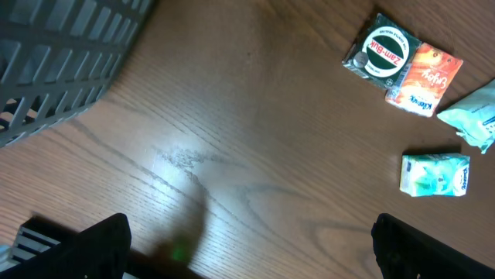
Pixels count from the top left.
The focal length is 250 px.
The forward offset of the green tissue pack seen at (434, 173) from the gripper's fingertips along the approach axis is 197 mm.
The z-distance from the camera to the orange box seen at (430, 72) is 289 mm.
Relative to the end effector, the green tissue pack seen at (434, 173) falls on the right.
With the gripper as reference, the green Zam-Buk box seen at (382, 51) sits to the right.
Looking down the gripper's axis, the fingertips are behind the green Zam-Buk box seen at (382, 51) by 233 mm.
In the camera picture, the jaws need to travel toward the green Zam-Buk box seen at (382, 51) by going up.
To center the orange box seen at (430, 72) on the tool axis, the gripper moves 210 mm right and 16 mm up.
